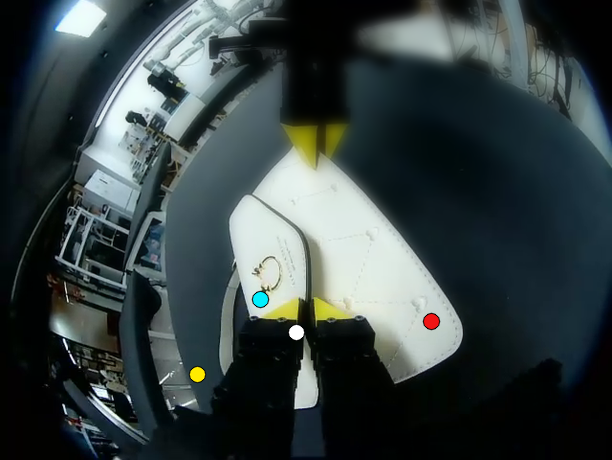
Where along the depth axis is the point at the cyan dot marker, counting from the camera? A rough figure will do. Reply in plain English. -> The point at the cyan dot marker appears at a camera distance of 0.14 metres.
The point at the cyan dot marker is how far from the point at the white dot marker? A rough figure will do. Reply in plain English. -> As the crow flies, the point at the white dot marker to the point at the cyan dot marker is 0.07 metres.
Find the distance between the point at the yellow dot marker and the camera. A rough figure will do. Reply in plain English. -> The point at the yellow dot marker is at a depth of 0.23 metres.
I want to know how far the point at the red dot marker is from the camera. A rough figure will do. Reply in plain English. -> Relative to the camera, the point at the red dot marker sits at a depth of 0.08 metres.
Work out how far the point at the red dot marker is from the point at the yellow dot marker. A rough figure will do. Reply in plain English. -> The segment joining the point at the red dot marker and the point at the yellow dot marker has a length of 0.35 metres.
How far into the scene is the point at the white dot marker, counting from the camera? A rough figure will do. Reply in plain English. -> The range from the camera to the point at the white dot marker is 0.08 metres.
